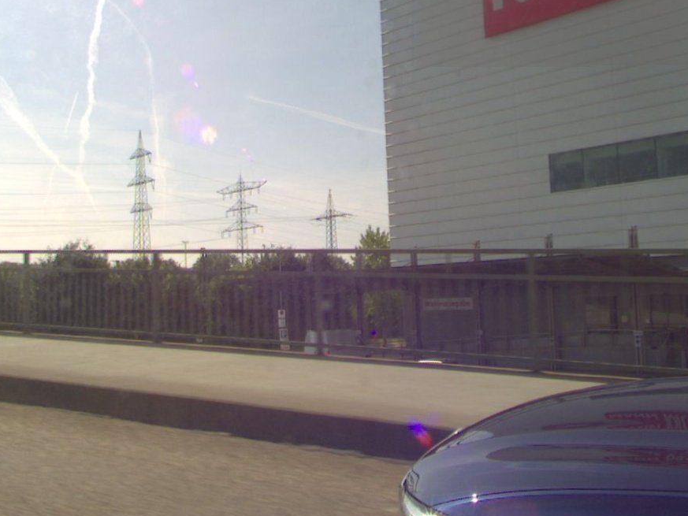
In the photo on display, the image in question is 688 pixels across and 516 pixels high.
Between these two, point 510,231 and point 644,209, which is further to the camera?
point 510,231

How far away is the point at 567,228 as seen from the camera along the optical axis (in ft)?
163

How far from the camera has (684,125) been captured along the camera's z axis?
44991 mm

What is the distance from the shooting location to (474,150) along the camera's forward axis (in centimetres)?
5424

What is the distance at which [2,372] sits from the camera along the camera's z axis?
7305 mm

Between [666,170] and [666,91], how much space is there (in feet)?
14.4

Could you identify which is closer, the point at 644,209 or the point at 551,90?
the point at 644,209

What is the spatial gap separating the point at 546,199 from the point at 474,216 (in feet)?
17.9

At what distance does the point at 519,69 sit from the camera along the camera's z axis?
2049 inches

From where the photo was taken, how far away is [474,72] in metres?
54.3

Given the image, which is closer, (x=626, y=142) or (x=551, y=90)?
(x=626, y=142)

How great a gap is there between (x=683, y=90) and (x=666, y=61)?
6.51 ft

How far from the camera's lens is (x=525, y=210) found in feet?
169

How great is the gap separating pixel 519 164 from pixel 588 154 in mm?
4594

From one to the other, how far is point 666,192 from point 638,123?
4.33 meters

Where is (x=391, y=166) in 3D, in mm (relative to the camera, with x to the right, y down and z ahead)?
(3557, -6730, 59134)

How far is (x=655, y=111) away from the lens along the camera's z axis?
46.1 metres

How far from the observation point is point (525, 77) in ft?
170

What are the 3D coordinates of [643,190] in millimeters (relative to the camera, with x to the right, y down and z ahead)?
(17549, -3878, 46505)

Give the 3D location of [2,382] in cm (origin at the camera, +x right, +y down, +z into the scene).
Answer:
(-322, 113, 717)

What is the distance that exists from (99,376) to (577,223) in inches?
1783
